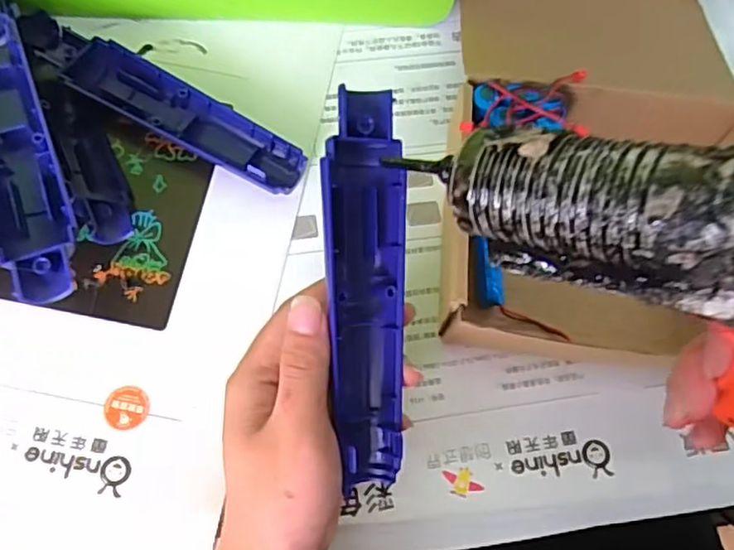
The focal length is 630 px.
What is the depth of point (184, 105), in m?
0.364
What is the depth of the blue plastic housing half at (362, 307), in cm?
26.7
